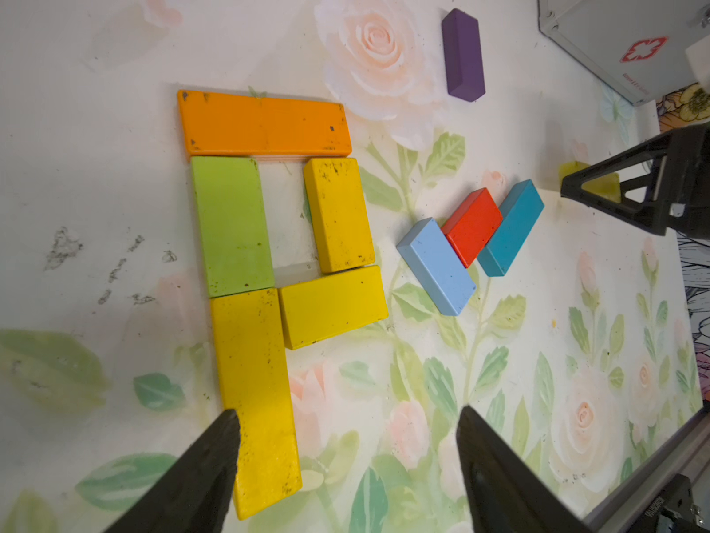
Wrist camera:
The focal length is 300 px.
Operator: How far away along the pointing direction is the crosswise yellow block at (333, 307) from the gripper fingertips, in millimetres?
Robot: 69 mm forward.
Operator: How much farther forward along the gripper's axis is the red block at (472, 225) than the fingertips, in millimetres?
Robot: Approx. 144 mm.
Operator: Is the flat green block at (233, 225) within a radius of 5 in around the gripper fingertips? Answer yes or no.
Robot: Yes
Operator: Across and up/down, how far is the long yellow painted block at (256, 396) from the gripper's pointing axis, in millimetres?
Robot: Shift 43 mm left and 26 mm down.
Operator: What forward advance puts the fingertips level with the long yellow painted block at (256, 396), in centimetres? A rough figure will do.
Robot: Something like 3 cm.
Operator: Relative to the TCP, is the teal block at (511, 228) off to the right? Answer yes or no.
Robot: Yes
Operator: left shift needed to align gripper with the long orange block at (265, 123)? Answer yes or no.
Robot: Yes
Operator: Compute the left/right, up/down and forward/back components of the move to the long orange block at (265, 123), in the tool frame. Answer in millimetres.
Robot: Move the gripper 44 mm left, 76 mm up and 102 mm forward.
